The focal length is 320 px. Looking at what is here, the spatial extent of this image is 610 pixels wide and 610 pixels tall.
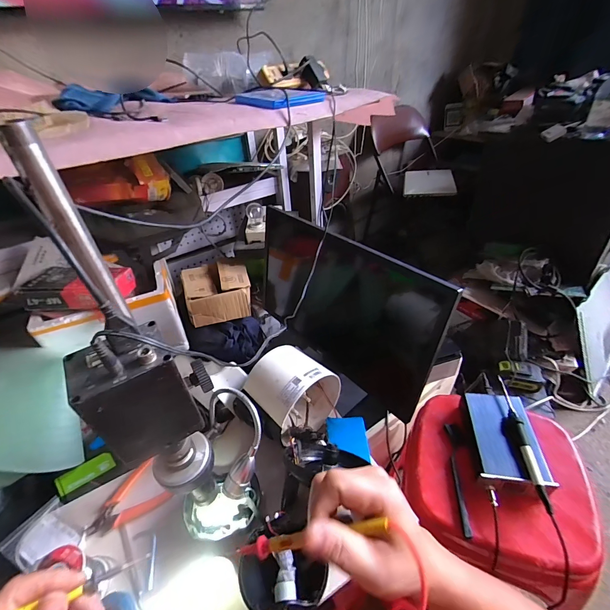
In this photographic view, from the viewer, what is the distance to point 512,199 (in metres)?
1.219

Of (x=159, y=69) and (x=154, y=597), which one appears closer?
(x=154, y=597)

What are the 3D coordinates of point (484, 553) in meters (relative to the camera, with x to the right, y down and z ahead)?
(0.260, 0.360, 0.462)

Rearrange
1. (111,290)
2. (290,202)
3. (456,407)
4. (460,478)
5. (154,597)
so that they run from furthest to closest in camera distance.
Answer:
(290,202) > (456,407) > (460,478) > (154,597) > (111,290)

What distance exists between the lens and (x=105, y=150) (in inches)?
19.34

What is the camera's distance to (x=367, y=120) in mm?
887

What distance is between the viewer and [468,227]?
1468 mm

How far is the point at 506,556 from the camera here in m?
0.445

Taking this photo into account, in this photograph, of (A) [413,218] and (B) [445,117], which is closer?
(A) [413,218]

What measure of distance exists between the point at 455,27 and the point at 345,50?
836mm

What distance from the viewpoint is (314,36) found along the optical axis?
1.442 metres

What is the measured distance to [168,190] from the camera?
0.989 meters

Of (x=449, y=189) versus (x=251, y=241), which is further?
(x=449, y=189)

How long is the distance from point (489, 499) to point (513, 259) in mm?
893

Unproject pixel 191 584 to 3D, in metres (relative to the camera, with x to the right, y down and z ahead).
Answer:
(-0.152, 0.371, 0.423)

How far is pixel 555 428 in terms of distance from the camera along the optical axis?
56.7cm

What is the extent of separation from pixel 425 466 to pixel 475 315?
89.8cm

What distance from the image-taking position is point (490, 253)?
118.3cm

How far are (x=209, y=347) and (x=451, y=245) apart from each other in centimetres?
128.1

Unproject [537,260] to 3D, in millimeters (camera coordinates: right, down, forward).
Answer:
(788, -151, 1079)

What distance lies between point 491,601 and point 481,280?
108.6cm

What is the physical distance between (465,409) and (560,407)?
2.203ft

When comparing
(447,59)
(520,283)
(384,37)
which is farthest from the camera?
(447,59)
